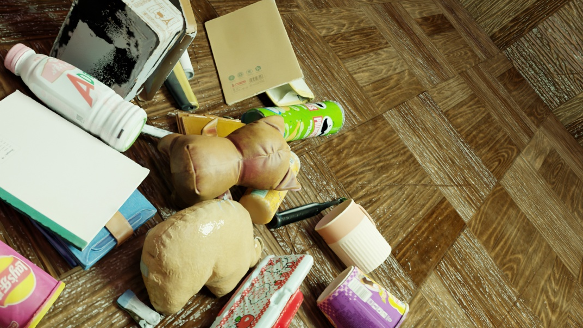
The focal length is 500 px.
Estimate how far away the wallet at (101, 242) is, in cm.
62.2
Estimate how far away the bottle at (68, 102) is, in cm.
67.6
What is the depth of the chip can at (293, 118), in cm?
94.2
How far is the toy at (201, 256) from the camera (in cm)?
65.6
